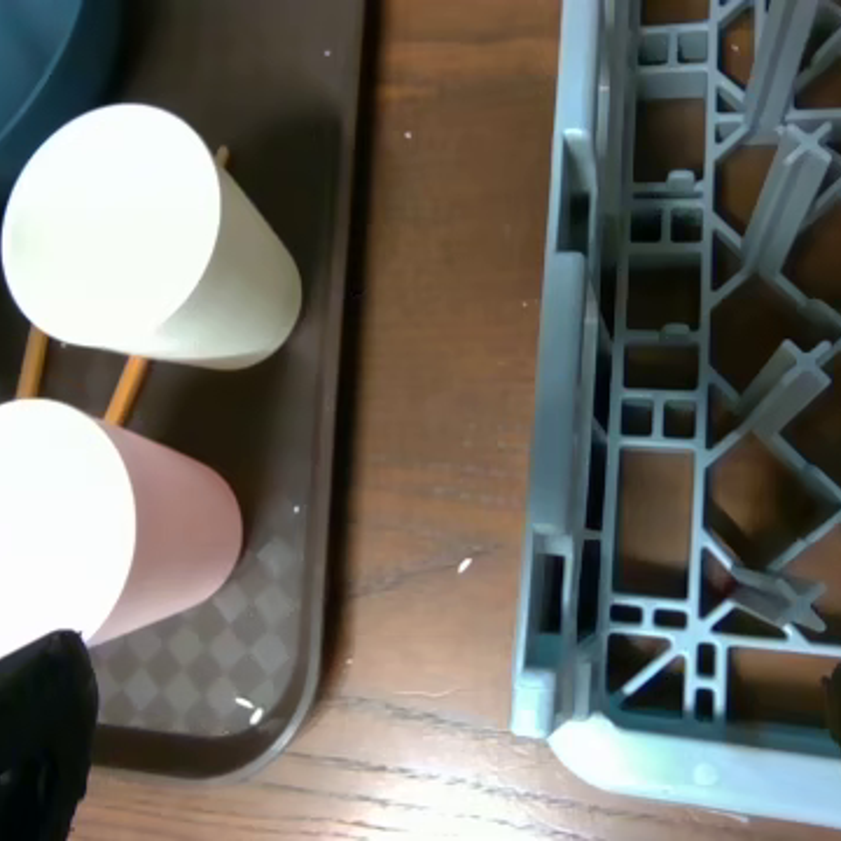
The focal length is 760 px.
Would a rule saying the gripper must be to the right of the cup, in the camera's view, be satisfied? yes
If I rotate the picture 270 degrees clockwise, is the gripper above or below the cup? above
